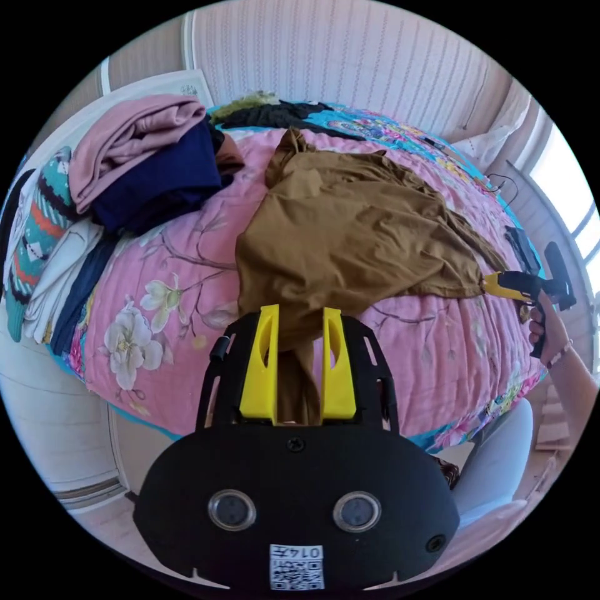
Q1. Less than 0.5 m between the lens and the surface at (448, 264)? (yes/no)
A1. yes

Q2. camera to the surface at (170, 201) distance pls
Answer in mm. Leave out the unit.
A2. 191

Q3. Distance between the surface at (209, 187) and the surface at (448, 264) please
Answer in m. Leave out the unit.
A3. 0.433

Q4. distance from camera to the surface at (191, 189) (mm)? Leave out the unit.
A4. 202

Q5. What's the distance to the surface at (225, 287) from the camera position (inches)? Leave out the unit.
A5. 8.3

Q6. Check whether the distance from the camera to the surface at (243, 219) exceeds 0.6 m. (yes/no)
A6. no

